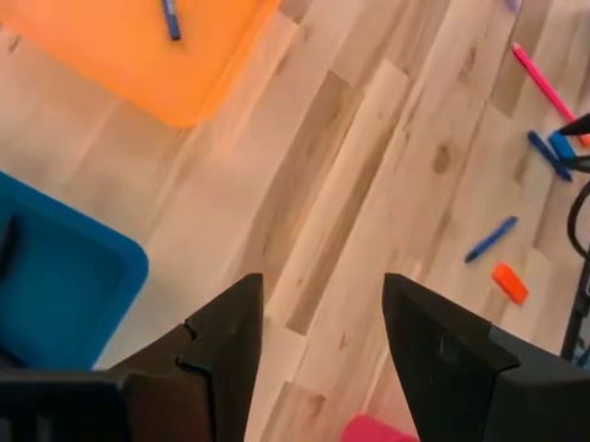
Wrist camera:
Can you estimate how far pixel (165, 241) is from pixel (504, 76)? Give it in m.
0.426
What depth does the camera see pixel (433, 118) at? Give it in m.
0.422
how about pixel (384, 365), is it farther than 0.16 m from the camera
yes
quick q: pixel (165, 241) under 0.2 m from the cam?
no
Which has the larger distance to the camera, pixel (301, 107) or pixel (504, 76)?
pixel (504, 76)
